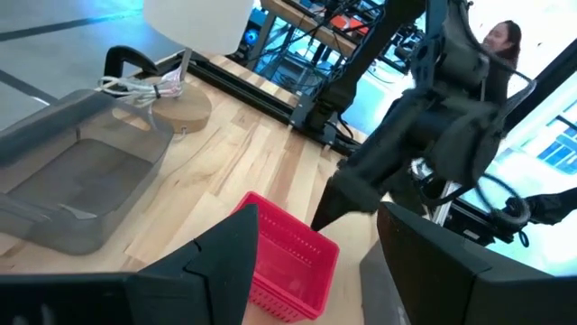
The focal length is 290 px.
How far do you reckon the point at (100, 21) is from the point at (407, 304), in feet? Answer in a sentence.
The direct distance between the point at (100, 21) and the point at (407, 304) works out to 10.6ft.
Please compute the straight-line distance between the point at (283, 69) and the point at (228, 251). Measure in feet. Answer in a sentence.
As the crow flies, the point at (283, 69) to the point at (228, 251) is 10.4ft.
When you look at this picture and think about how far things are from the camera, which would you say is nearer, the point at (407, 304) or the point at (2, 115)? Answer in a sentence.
Of the point at (407, 304) and the point at (2, 115), the shallower in depth is the point at (407, 304).
